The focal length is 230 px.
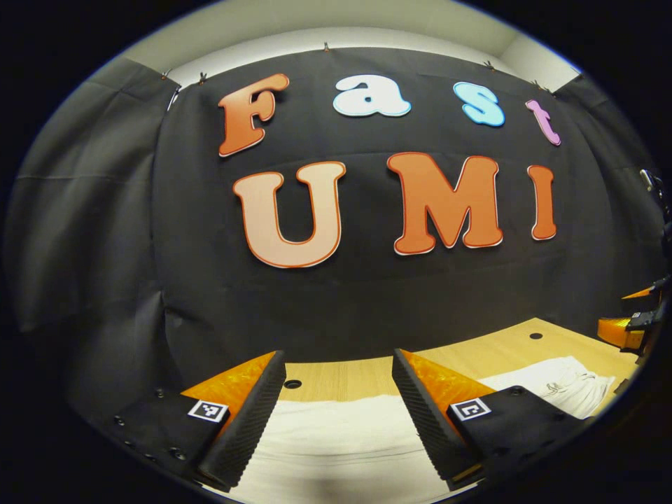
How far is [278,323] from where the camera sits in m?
0.594

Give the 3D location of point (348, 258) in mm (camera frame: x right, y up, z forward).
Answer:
(31, -19, 566)

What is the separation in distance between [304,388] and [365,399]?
15.2 cm

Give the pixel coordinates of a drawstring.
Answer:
(553,386)

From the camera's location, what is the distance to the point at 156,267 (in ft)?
1.761

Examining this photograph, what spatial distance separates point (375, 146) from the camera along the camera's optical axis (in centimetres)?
51.3

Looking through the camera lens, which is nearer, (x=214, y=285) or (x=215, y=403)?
(x=215, y=403)

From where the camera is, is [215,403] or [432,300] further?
[432,300]

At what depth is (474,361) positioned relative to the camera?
423 mm

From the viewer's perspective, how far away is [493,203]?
510 mm

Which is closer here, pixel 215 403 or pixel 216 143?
pixel 215 403

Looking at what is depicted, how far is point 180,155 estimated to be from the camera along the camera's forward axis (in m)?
0.539

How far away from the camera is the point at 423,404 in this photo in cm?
8.3

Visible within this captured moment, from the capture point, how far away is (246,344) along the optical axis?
0.597 metres

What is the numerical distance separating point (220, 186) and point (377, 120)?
1.576ft

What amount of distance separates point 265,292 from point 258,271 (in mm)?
69

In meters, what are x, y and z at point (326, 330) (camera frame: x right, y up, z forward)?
(-0.027, -0.251, 0.592)

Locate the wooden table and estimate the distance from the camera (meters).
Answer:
(345, 379), 0.456 meters

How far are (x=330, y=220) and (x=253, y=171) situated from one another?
264mm
